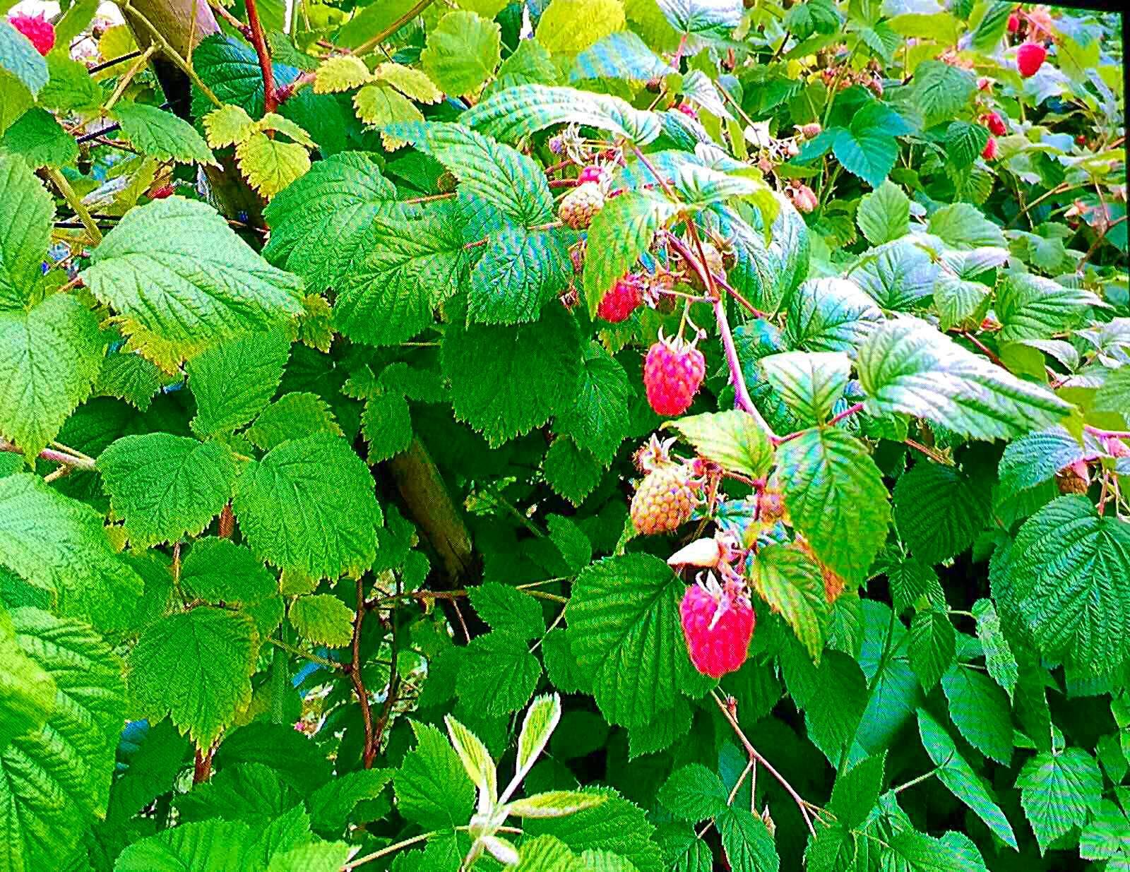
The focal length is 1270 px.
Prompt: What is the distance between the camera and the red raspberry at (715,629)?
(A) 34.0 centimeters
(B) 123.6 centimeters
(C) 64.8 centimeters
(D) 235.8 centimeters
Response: A

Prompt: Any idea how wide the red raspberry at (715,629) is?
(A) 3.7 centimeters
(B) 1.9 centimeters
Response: B

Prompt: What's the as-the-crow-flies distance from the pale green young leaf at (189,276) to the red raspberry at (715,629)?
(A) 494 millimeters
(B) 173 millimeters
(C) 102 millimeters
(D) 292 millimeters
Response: B

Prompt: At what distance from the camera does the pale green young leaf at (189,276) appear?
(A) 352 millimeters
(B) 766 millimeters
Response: A

